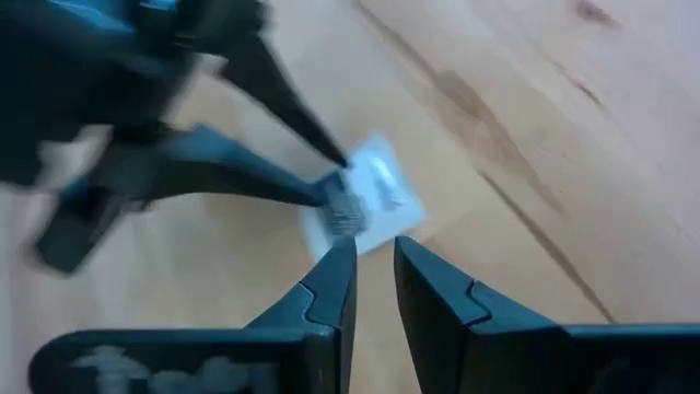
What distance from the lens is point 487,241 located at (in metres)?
0.15

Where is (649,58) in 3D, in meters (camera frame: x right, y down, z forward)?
(0.129, -0.058, 0.151)

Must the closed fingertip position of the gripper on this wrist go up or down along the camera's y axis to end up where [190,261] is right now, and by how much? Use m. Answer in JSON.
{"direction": "down", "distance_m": 0.020}

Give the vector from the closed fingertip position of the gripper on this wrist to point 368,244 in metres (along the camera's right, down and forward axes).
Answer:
(-0.001, 0.005, 0.062)

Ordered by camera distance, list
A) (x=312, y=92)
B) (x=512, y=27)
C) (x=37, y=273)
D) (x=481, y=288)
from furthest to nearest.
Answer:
(x=37, y=273) > (x=312, y=92) > (x=512, y=27) > (x=481, y=288)

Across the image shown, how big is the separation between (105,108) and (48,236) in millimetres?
63

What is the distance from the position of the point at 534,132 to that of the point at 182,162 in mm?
152

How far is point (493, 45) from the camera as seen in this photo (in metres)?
0.18

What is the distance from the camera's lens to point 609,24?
0.529ft

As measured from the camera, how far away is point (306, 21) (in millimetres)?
231

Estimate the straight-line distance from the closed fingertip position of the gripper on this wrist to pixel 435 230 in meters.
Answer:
0.06

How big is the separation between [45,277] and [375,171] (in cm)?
24.6

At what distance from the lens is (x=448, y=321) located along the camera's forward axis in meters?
0.07

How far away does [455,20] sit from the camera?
191 mm

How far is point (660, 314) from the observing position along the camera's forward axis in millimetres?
125

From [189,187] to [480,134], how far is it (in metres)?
0.13

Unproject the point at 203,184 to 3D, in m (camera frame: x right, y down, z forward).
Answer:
(-0.061, -0.004, 0.152)

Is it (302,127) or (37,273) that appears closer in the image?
(302,127)

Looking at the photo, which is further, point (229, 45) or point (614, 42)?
point (614, 42)

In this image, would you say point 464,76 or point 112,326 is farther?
point 112,326

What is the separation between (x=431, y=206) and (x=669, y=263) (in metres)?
0.09

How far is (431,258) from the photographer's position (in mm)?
89

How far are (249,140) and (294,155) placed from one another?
3.5cm

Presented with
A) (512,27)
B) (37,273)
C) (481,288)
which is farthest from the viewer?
(37,273)

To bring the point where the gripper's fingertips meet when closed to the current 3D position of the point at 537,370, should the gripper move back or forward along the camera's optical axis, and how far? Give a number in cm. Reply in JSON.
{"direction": "back", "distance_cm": 6.6}

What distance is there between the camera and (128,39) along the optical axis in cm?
11.3

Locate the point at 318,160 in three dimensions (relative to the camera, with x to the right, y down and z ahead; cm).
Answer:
(-1.6, -1.9, 19.5)
